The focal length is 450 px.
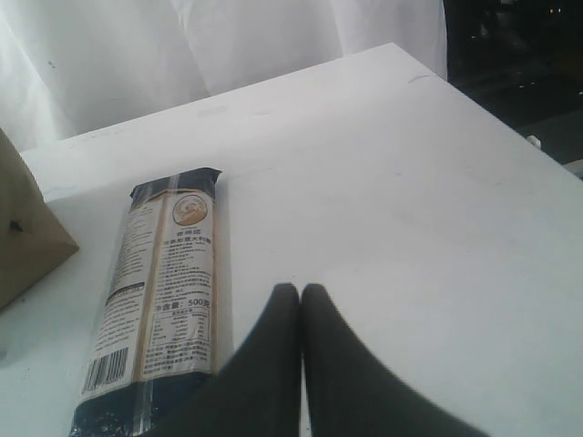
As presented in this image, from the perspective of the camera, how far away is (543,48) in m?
2.01

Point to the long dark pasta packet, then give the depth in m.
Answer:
(163, 301), 0.343 m

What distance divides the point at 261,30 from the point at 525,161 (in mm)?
482

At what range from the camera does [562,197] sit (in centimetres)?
36.8

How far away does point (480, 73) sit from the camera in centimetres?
193.5

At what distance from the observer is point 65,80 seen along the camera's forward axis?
744 mm

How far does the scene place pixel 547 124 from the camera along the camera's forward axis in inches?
64.91

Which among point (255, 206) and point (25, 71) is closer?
point (255, 206)

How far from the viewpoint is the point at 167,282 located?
0.36 meters

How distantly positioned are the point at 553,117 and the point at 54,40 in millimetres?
1640

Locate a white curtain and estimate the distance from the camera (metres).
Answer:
(181, 45), 0.737 metres

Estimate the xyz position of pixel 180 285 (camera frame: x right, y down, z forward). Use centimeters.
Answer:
(-8.7, 6.9, 35.5)

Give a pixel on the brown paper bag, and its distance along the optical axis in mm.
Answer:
(23, 242), 423 mm

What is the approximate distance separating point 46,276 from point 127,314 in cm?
16.2

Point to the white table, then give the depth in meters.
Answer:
[428,199], 0.402 meters

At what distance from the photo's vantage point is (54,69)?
73.2 centimetres

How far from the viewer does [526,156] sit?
1.386 ft

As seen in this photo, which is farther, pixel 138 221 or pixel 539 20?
pixel 539 20

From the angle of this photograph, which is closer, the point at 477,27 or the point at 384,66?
the point at 384,66

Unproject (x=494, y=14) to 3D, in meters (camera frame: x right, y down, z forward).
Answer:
(0.866, -0.786, 1.930)

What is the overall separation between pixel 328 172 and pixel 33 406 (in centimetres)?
32.4
